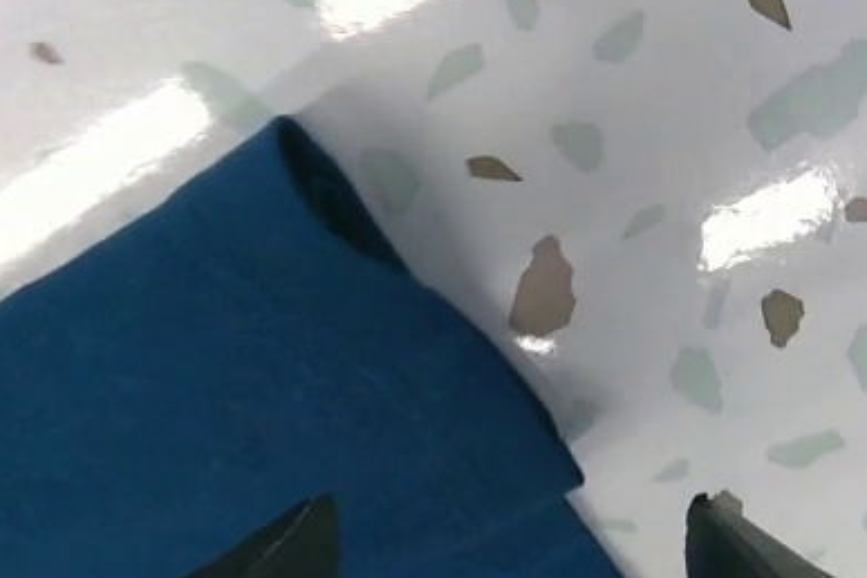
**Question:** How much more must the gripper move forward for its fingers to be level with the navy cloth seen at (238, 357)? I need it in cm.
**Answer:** 4.5

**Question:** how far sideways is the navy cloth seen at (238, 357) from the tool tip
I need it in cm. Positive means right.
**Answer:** -5.7

